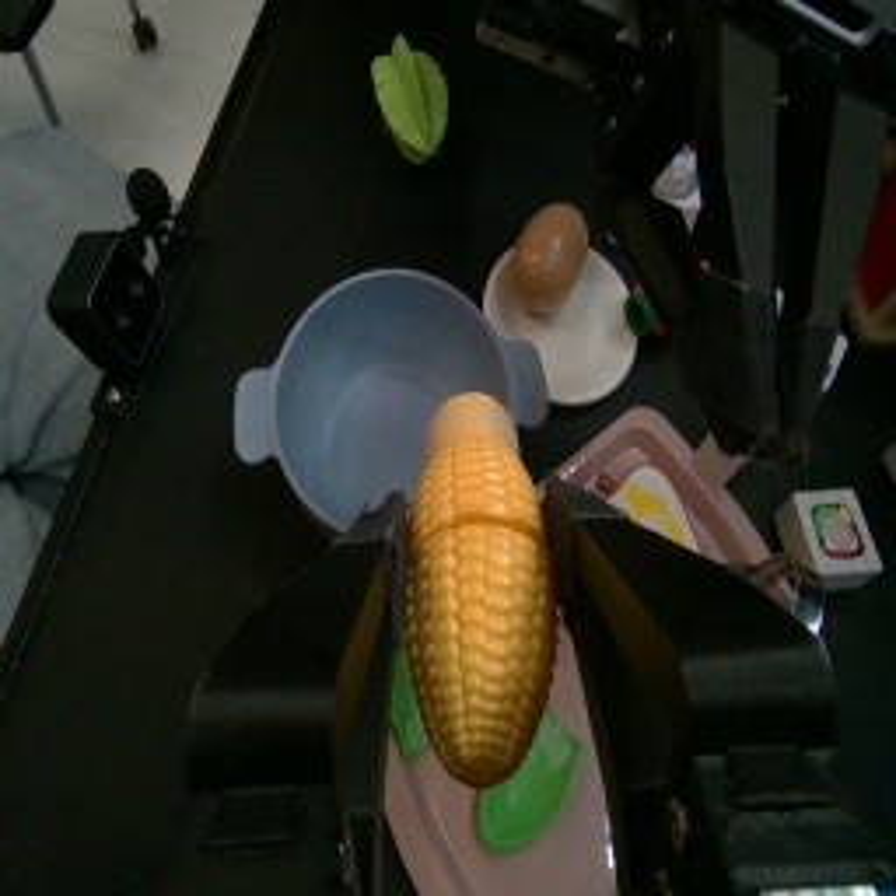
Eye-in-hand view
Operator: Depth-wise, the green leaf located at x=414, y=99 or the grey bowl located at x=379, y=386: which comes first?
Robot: the grey bowl
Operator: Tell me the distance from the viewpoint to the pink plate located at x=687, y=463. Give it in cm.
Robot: 30.8cm
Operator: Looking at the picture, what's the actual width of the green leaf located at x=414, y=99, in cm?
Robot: 5.0cm
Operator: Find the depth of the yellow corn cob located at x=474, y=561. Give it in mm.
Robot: 117mm
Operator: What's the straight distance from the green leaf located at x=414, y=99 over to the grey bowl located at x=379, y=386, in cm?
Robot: 17.7cm
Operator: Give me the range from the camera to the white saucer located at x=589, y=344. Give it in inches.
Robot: 13.6in
